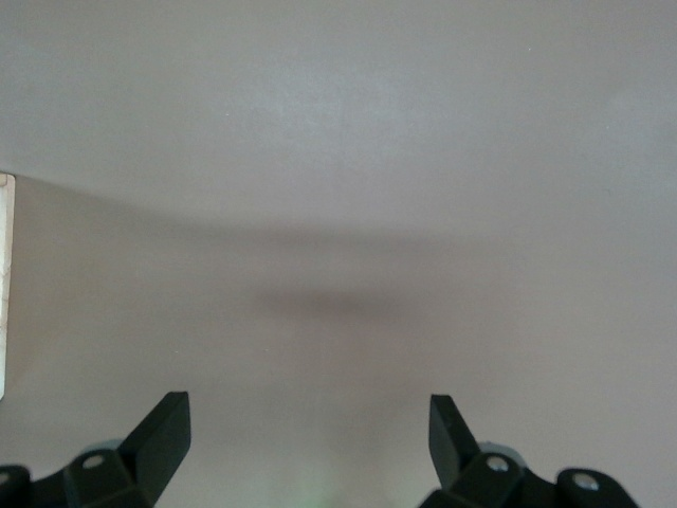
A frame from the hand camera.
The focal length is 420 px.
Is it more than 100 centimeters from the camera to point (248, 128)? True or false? false
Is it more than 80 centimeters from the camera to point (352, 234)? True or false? false
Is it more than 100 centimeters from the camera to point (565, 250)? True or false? false
